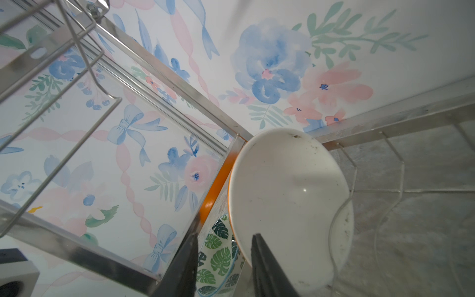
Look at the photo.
How far in front of the end effector tip, along its axis, is the white bowl near (299, 204)? (in centimetres) -> 5.4 cm more.
Say whether the arm needs to shift left or right to align with the white bowl near (299, 204). -> Should be right.
